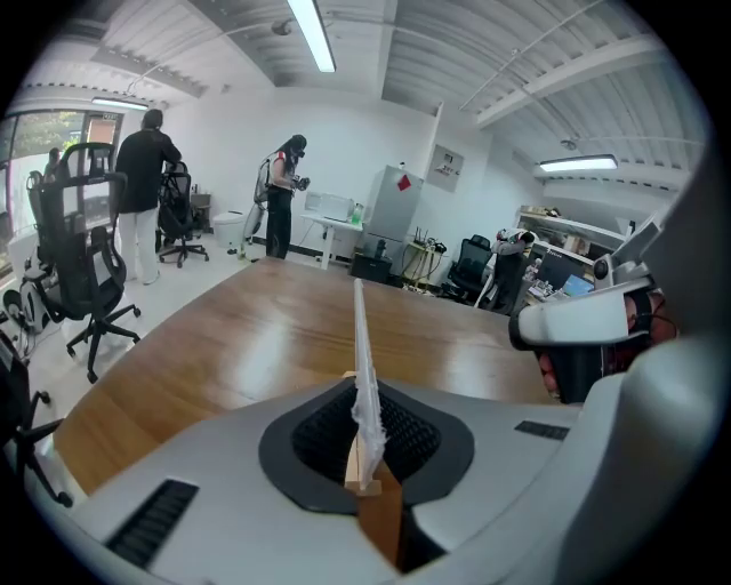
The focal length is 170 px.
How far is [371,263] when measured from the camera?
1.84 m

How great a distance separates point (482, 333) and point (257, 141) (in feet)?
11.73

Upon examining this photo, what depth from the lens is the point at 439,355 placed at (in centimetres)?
29.9

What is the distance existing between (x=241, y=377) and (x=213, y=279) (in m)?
1.93

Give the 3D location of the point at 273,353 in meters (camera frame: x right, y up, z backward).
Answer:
(-0.120, -0.090, -0.216)

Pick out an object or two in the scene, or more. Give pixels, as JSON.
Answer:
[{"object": "card", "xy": [355, 464]}]

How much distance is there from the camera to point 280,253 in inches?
73.47

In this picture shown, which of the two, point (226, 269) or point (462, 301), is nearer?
point (226, 269)

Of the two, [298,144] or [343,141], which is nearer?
[298,144]

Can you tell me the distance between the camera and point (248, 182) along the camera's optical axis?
228.6cm

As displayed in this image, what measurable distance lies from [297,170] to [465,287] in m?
3.07

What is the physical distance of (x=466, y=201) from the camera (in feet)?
7.42

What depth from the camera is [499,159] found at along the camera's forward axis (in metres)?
1.96

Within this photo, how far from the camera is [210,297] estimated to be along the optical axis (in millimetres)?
267

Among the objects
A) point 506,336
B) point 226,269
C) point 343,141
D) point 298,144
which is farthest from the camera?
point 343,141

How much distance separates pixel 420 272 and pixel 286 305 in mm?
2356

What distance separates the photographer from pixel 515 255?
4.252ft

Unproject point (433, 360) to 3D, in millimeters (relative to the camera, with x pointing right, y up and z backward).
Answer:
(131, -130, -285)
